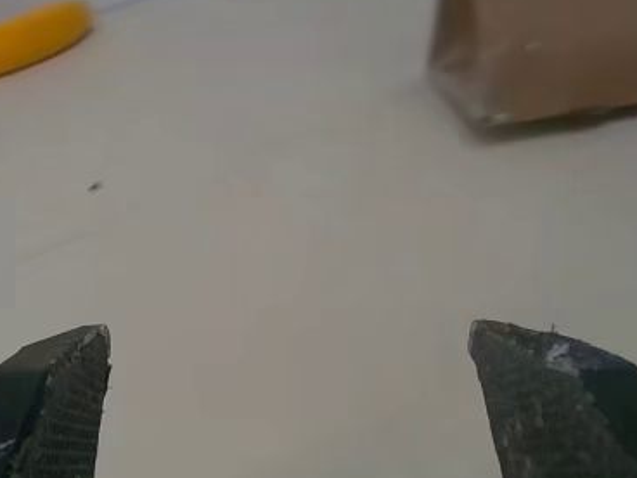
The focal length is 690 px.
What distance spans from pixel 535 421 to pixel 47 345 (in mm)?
63

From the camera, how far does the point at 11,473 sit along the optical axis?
0.061 metres

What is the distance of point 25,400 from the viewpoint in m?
0.069

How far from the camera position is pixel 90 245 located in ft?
0.938

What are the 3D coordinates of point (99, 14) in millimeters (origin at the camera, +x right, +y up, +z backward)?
(-211, 216, -651)

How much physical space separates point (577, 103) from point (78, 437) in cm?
29.5

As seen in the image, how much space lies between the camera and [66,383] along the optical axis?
0.078 m

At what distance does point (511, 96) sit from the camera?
31.9cm

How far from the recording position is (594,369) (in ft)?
0.257

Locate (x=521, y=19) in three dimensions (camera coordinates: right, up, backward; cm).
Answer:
(8.8, 9.6, -31.9)

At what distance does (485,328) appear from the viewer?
10.2 cm

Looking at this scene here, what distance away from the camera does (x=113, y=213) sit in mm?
307

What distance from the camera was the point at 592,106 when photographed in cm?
32.8

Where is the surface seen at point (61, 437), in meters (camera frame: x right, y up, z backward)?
(-0.029, -0.023, -0.074)
